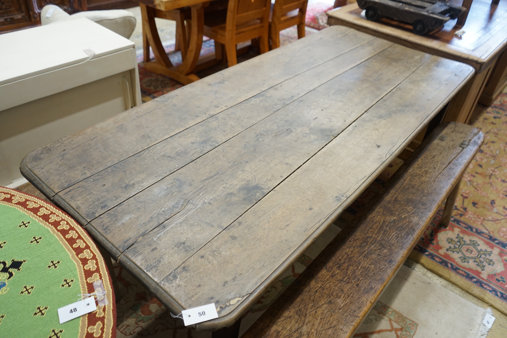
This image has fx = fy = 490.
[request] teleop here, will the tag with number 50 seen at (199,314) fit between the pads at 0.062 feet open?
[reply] no
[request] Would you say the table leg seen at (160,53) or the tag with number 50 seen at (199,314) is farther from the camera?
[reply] table leg
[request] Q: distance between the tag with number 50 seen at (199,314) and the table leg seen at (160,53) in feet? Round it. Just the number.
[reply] 8
